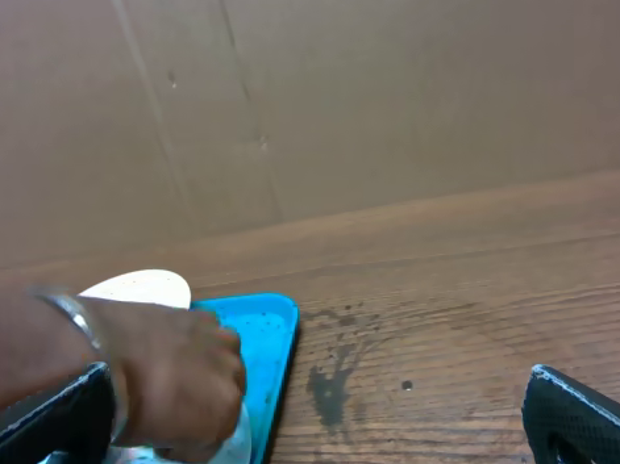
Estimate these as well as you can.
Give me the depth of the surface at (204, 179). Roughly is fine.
644 millimetres

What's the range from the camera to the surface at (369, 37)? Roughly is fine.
530 millimetres

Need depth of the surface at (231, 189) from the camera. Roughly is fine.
645 millimetres

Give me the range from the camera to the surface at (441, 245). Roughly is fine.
483 millimetres

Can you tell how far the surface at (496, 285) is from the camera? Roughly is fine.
395 millimetres

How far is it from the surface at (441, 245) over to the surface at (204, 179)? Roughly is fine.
359 millimetres

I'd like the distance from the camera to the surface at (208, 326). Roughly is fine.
241 millimetres

